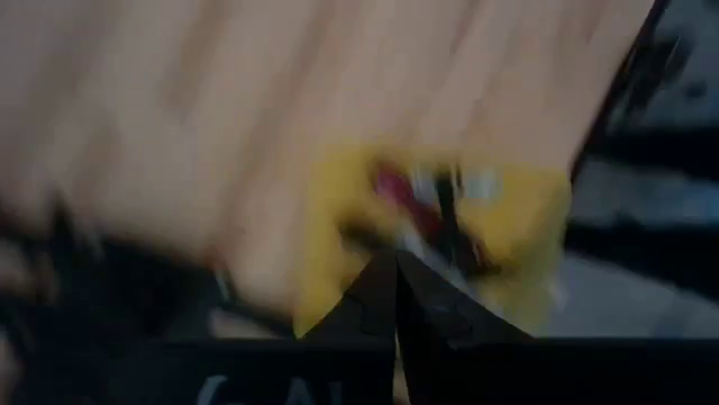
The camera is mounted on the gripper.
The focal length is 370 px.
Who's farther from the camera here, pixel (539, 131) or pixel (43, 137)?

Looking at pixel (539, 131) and pixel (43, 137), the one further back is pixel (539, 131).

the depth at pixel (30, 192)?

By my estimate, pixel (30, 192) is 289 millimetres from the camera.

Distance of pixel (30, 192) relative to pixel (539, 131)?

distance from pixel (539, 131) to pixel (30, 192) is roughly 498 millimetres

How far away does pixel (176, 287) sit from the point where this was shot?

Pixel (176, 287) lies at roughly 313 millimetres from the camera.

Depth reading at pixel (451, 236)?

Along the camera's viewing axis, pixel (451, 236) is 395 millimetres out.

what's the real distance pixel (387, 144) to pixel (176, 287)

The distance from pixel (387, 144) to pixel (176, 287) is 235 millimetres.

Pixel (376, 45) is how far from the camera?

In this image, the depth of pixel (376, 45) is roughly 351 millimetres.

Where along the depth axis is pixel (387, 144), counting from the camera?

Pixel (387, 144) has a depth from the camera of 371 millimetres.

